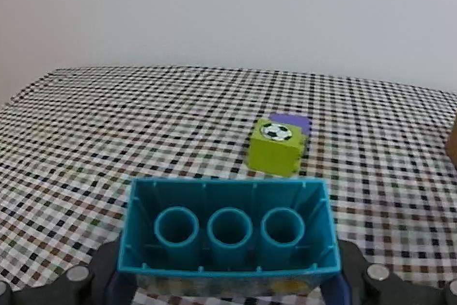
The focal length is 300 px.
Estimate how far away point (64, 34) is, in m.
0.466
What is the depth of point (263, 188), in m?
0.093
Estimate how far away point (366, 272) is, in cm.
7.5
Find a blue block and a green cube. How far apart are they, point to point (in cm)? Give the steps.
Blue block: at (194, 237), depth ~ 8.4 cm
Green cube: at (277, 145), depth ~ 21.9 cm
Gap across the image ~ 5.2 cm
Depth gap = 21.9 - 8.4 = 13.5 cm
Total distance = sqrt(gap across the image**2 + depth gap**2) = sqrt(5.2**2 + 13.5**2) = 14.5 cm
